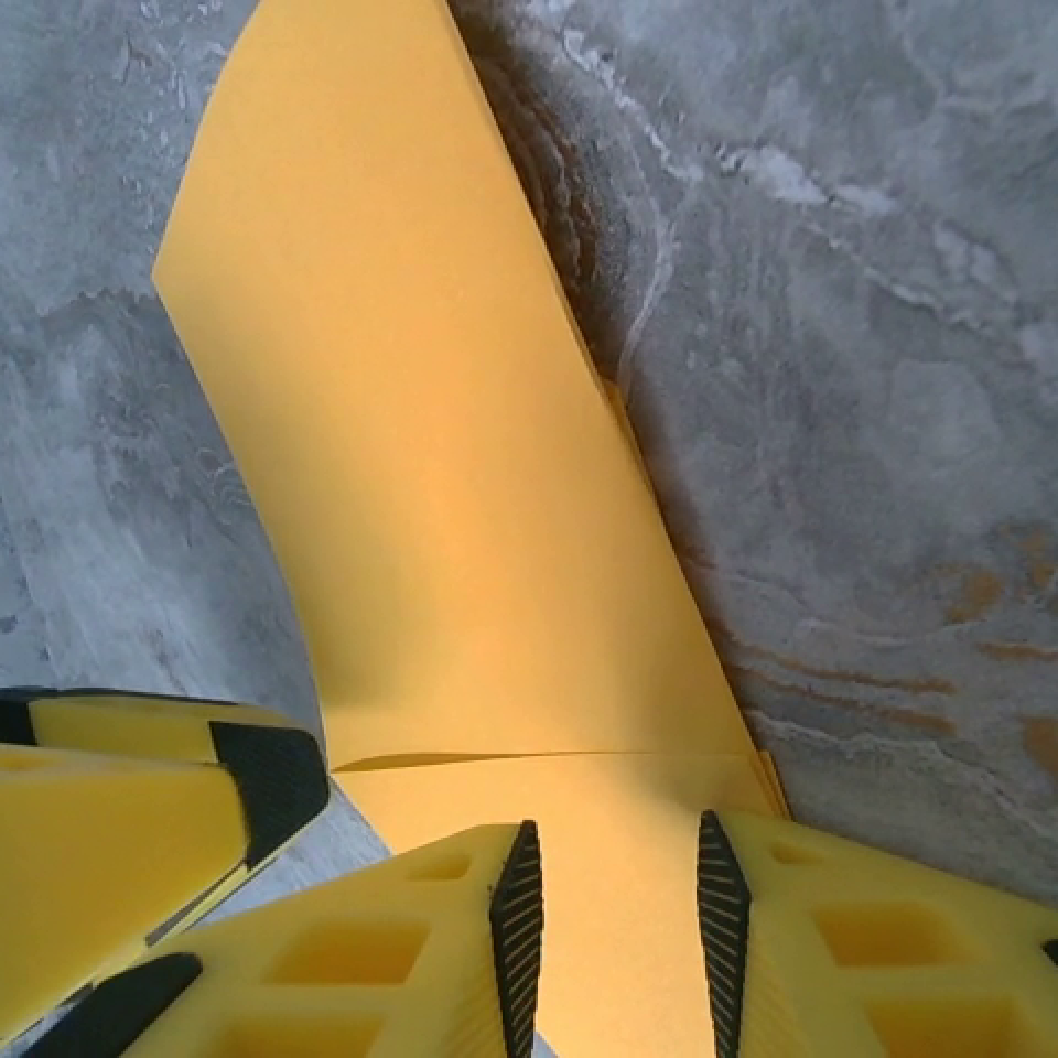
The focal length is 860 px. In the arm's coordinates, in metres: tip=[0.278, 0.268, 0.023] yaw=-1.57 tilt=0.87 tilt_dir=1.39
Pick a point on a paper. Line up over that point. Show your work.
Paper: pixel (433, 508)
Going straight down, the gripper lands at: (682, 819)
Error right in the picture ≈ -0.045 m
Error up in the picture ≈ 0.029 m
Picture right, in the arm's axes = (cos(yaw), sin(yaw)) = (cos(-1.57), sin(-1.57)) = (0.001, -1.000)
Picture up, in the arm's axes = (-sin(yaw), cos(yaw)) = (1.000, 0.001)
Move = error right × picture right + error up × picture up = -0.045 × (0.001, -1.000) + 0.029 × (1.000, 0.001) = (0.029, 0.045) m
Target = tip + move = (0.278, 0.268) + (0.029, 0.045) = (0.307, 0.313) m
Distance to move = √(0.029² + 0.045²) = 0.054 m
Lined up before moving (within 0.02 m)? 0.054 ≥ 0.02, so no
